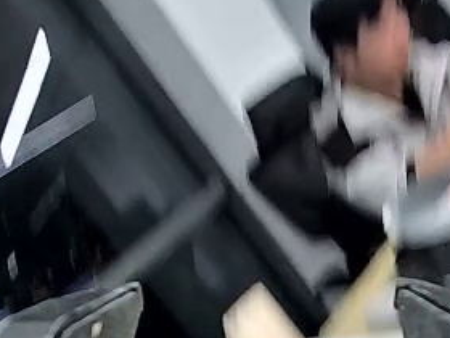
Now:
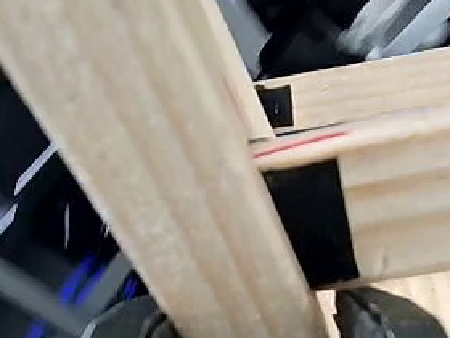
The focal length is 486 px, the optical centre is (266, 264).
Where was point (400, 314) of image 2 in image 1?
on the gripper
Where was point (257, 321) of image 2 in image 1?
out of view
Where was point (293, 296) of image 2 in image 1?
out of view
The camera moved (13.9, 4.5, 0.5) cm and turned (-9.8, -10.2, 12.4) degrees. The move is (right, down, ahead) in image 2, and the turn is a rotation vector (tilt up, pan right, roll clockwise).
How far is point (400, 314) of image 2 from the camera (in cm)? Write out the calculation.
Same point in image 1: it moves with the camera, so can't triangulate
Estimated depth ≈ 8.0 cm
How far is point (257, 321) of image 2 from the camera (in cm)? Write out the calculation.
Same point in image 1: out of view, so can't triangulate
Estimated depth ≈ 8.4 cm
